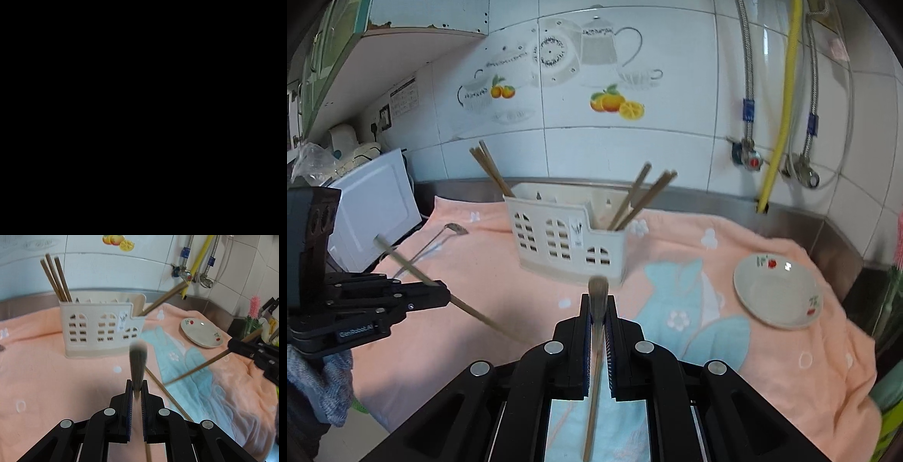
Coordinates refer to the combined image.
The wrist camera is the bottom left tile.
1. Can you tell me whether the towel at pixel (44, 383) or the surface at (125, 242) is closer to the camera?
towel at pixel (44, 383)
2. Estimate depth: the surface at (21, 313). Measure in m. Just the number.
0.290
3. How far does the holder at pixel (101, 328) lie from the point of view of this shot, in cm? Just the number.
28.6
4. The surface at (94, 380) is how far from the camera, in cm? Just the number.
28.2
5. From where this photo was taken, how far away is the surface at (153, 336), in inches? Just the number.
18.0
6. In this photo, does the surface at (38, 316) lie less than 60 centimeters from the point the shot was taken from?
yep
